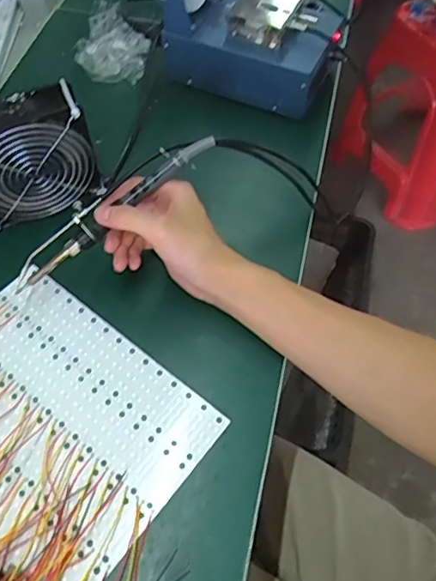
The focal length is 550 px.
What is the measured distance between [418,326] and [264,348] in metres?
1.118

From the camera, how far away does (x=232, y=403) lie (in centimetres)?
45.2

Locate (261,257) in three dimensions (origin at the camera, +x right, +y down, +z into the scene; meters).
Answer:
(0.046, -0.035, 0.590)

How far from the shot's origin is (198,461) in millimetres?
431

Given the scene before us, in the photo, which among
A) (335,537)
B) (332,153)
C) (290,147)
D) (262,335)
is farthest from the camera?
(332,153)

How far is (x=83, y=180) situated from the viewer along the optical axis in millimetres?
530

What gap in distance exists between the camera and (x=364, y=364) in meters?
0.423

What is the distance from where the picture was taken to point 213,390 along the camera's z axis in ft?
1.500

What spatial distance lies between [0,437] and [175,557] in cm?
16.4

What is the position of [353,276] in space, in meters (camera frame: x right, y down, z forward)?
(0.351, -0.037, 1.450)

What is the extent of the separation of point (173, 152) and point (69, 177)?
0.116m

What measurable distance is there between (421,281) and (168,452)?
1.150 meters

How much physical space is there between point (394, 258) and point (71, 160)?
3.559 ft

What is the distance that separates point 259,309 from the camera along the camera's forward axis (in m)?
0.451

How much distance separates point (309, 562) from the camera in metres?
0.558

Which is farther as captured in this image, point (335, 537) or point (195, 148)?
point (335, 537)

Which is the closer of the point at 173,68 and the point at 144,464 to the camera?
the point at 144,464

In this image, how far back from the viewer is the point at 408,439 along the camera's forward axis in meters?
0.423

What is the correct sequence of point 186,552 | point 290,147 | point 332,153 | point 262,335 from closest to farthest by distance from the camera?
point 186,552 < point 262,335 < point 290,147 < point 332,153

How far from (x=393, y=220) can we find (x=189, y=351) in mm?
1184

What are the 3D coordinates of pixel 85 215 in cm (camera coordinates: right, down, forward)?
(-11.5, -6.5, 46.9)

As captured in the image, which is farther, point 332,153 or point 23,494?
point 332,153

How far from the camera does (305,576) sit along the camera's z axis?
0.555 metres
